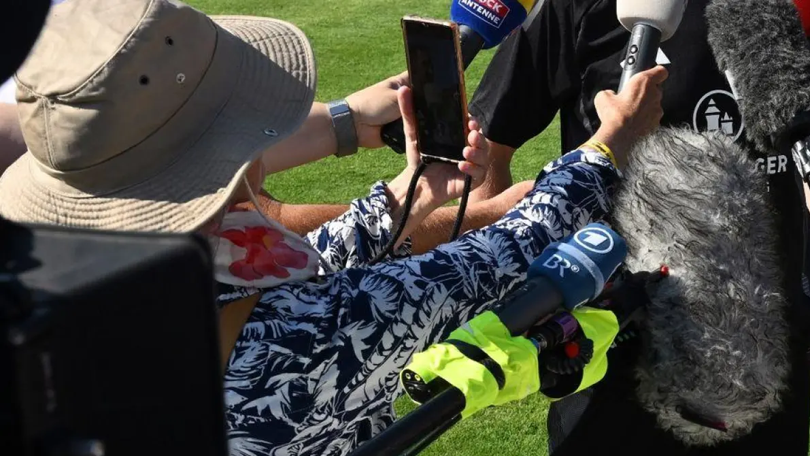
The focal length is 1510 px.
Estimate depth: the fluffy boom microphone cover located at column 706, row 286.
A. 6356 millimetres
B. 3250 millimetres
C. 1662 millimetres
C
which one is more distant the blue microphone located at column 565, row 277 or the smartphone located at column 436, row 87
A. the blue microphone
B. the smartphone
B
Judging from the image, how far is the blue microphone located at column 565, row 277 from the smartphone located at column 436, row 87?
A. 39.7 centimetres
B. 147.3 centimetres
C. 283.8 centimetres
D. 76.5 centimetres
A
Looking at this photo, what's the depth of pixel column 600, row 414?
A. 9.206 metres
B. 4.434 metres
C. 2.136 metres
C
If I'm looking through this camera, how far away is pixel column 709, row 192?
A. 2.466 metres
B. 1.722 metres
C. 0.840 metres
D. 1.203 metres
B
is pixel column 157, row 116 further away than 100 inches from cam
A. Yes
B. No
B
